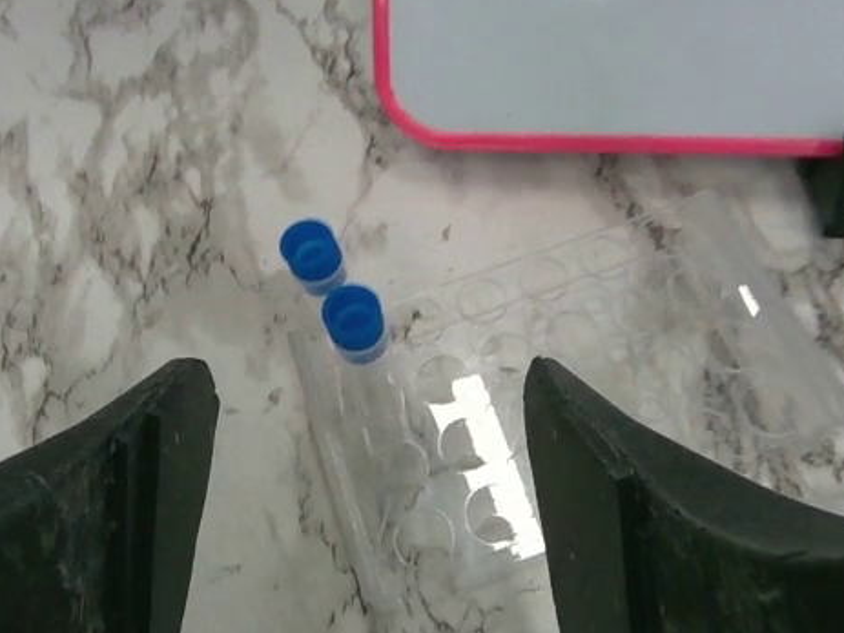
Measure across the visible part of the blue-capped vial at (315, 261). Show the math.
Physical size ≈ 1.7 cm
Edges: (297, 224), (330, 290)
Size in pixels = sqrt((330 - 297)^2 + (290 - 224)^2) = 74 px
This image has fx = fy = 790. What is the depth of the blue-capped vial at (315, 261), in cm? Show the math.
Depth = focal length * physical size / size in pixels = 790 * 1.7 / 74 = 18.1 cm
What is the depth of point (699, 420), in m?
0.235
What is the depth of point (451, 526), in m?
0.228
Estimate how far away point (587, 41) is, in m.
0.253
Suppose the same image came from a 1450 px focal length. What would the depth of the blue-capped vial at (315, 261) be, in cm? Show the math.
Depth = focal length * physical size / size in pixels = 1450 * 1.7 / 74 = 33.3 cm
